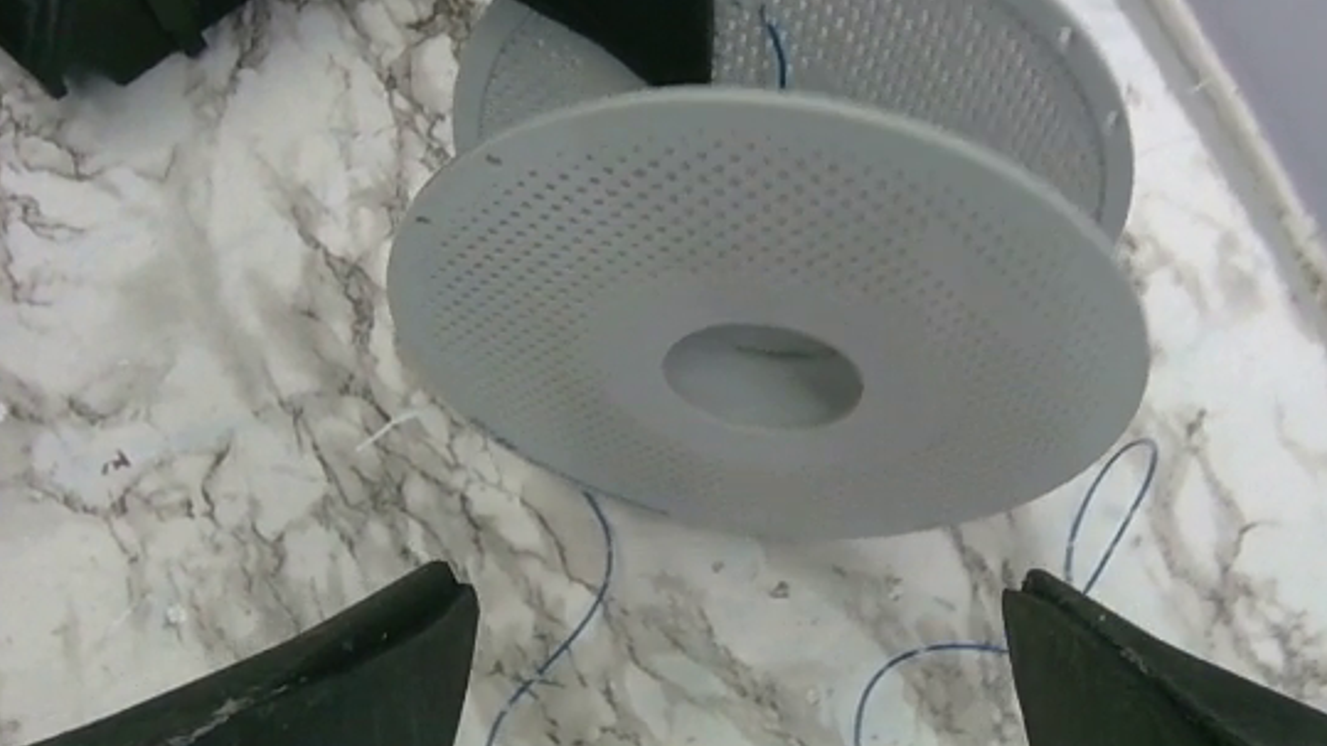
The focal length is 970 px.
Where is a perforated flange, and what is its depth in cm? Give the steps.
Location: (761, 313)
Opposite edges: (398, 238), (1142, 386)
Apparent size = sqrt((1142 - 398)^2 + (386 - 238)^2) = 759 px
Actual size: about 18.7 cm
Depth = focal length * actual size / apparent size = 970 * 18.7 / 759 = 23.9 cm
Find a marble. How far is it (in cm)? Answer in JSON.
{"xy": [215, 461], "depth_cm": 35.1}
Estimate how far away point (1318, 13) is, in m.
0.445
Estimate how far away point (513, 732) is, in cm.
33.9
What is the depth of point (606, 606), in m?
0.358
